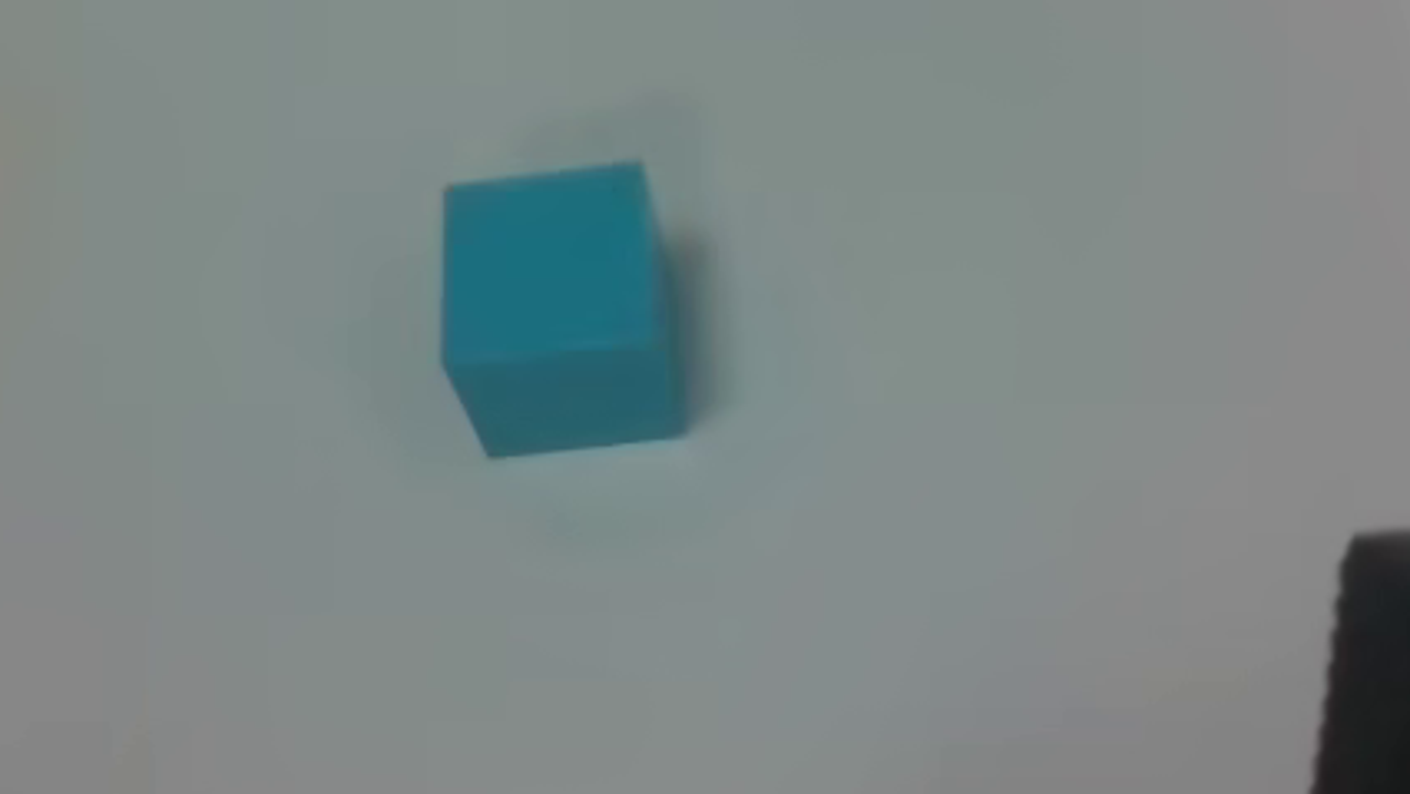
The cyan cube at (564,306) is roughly 41 millimeters across.
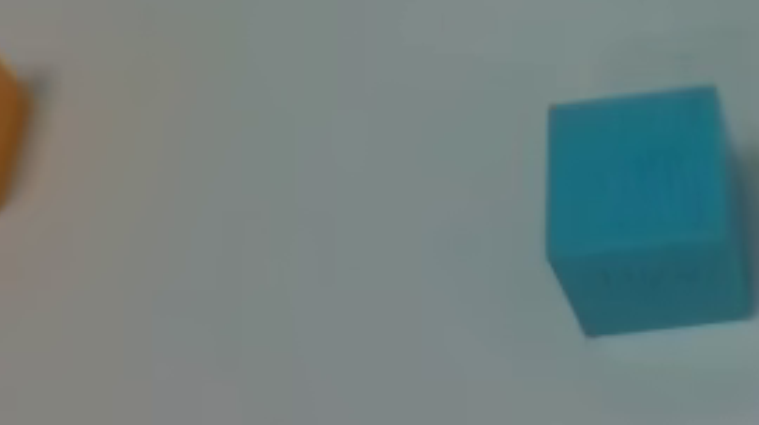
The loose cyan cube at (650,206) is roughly 42 millimeters across.
